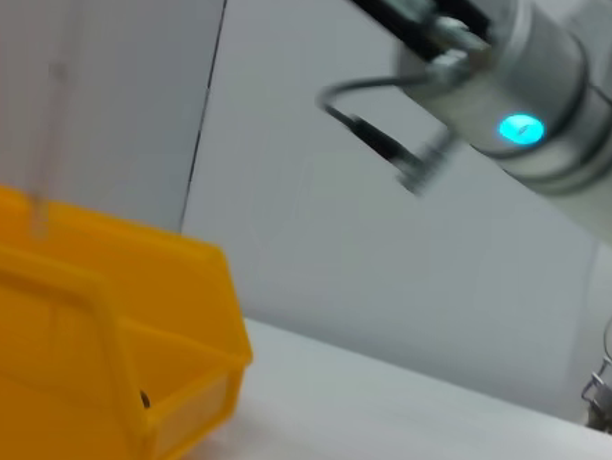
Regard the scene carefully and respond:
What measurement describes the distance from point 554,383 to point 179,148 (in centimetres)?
42.0

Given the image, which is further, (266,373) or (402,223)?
(402,223)

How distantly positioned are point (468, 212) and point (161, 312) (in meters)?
0.37

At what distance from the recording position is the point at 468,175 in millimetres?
788

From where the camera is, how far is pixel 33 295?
0.40 metres

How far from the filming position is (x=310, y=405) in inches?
24.97

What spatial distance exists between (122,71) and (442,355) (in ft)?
1.29

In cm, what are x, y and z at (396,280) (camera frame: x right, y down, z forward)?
(8.8, 4.9, 81.7)

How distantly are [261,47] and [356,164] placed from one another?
152 millimetres

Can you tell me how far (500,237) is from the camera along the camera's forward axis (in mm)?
785

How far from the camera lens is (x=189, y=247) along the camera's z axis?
0.52 m

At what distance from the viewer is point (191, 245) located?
0.52 m

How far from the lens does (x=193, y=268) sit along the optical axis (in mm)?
514

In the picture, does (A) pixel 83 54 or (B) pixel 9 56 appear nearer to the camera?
(B) pixel 9 56

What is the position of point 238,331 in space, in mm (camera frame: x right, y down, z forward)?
(-40, 61, 511)

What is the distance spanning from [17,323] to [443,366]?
49.2 centimetres

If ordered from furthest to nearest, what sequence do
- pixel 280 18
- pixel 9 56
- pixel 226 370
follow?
pixel 280 18, pixel 9 56, pixel 226 370

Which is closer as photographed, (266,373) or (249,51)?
(266,373)

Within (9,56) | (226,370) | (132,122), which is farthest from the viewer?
(132,122)

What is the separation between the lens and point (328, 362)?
750 mm

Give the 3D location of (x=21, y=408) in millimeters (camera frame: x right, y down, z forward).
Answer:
(-138, 86, 415)

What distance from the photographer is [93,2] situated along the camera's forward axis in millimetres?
640

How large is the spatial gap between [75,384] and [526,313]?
49.4 centimetres
